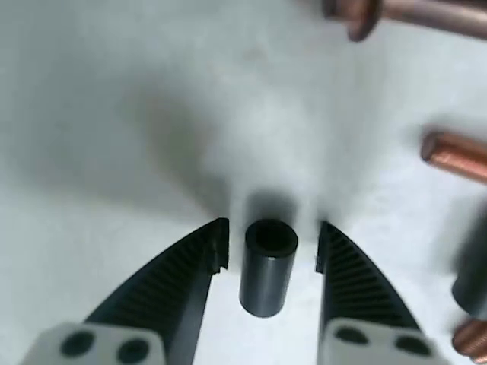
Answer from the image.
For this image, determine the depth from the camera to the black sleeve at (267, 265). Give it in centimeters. Close to 12.1 cm.
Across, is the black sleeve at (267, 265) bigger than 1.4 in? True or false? false
